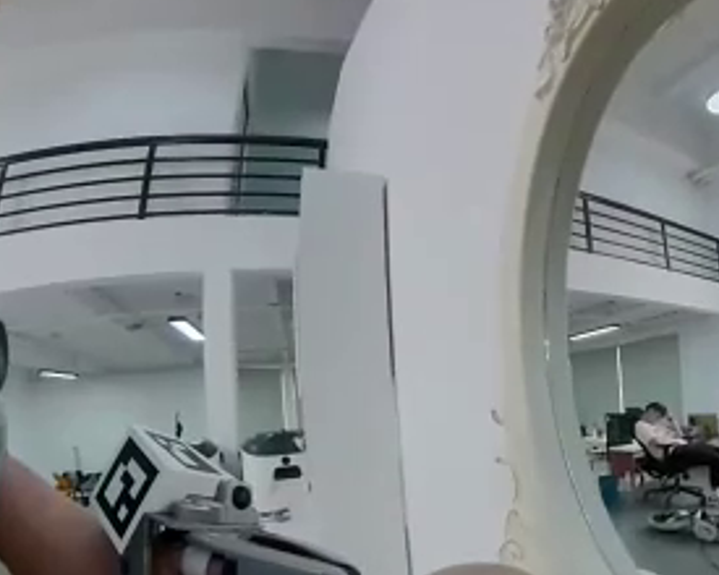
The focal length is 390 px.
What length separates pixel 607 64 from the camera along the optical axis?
0.344 meters

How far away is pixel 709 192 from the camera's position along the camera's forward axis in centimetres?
454.5

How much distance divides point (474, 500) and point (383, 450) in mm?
584

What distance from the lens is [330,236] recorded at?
1.254m

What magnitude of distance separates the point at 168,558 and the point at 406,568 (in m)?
1.044

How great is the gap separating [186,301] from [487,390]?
14.527ft

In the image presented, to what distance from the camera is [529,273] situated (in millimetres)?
421

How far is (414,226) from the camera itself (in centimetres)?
97.3

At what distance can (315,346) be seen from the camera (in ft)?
3.743

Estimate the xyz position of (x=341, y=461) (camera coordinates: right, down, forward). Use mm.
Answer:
(-68, 475, 1050)

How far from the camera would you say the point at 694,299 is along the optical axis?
165.32 inches

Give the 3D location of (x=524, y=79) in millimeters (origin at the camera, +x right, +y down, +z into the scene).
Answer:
(176, -256, 447)

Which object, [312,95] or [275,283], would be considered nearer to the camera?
[275,283]

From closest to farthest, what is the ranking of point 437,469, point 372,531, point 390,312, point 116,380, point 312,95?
point 437,469
point 372,531
point 390,312
point 312,95
point 116,380

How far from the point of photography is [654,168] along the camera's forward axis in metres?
4.611

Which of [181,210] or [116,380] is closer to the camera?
[181,210]

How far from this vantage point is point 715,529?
1829 millimetres

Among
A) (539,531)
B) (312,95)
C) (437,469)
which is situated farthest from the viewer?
(312,95)

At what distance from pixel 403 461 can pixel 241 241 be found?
9.344 ft

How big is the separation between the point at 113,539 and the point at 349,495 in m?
0.921

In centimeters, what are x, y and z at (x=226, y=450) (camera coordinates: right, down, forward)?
(-107.3, 117.8, 291.2)

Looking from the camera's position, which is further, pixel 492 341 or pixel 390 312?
pixel 390 312

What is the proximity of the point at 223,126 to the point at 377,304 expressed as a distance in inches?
145.44
